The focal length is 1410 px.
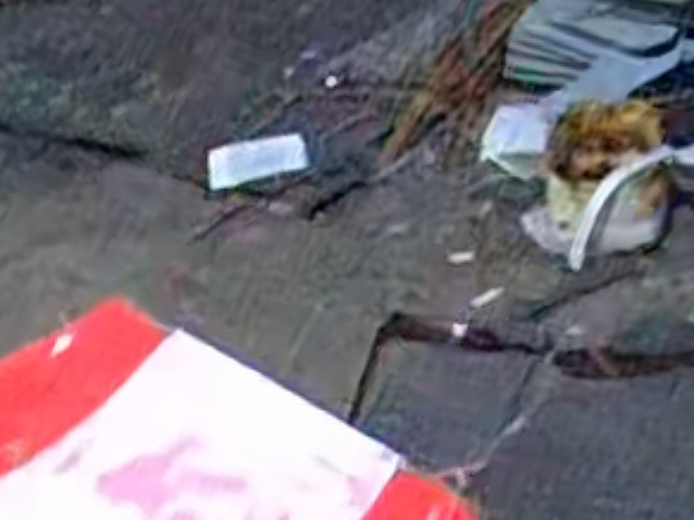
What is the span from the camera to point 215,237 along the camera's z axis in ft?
5.301

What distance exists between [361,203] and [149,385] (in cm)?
106.4

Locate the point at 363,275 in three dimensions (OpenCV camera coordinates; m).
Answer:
(0.018, 0.016, 1.490)

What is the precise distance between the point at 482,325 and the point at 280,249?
0.321 meters

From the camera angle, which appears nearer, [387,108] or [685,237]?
[685,237]

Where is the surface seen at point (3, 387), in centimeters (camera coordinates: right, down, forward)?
(-13.9, 5.2, 57.3)

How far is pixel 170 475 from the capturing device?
0.511 metres

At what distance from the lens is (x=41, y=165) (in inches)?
73.86

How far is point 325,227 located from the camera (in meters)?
1.597

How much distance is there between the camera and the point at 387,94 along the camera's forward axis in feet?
5.860

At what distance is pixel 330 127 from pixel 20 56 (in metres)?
0.635

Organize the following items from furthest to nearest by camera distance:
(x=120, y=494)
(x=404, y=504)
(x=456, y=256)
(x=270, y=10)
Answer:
(x=270, y=10) > (x=456, y=256) > (x=120, y=494) > (x=404, y=504)

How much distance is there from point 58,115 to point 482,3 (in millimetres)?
637

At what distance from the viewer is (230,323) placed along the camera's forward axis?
154.3 centimetres

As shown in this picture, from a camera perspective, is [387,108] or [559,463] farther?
[387,108]

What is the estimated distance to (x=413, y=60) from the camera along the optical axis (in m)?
1.806

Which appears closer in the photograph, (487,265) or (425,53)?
(487,265)

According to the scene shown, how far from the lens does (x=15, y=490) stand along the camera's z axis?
0.528m

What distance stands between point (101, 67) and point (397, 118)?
23.09 inches

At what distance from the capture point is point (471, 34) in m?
1.784

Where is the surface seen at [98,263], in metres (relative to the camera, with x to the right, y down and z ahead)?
(-0.288, 0.004, 1.639)

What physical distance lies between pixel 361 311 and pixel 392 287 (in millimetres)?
41

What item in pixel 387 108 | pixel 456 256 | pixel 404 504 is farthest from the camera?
pixel 387 108
